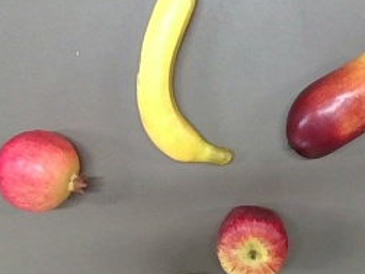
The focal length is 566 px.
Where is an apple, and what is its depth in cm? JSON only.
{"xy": [250, 244], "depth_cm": 51.5}
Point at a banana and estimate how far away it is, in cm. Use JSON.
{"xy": [157, 70], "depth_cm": 53.1}
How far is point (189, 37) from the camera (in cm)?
55.9
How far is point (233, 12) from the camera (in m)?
0.555
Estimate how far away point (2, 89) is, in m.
0.571
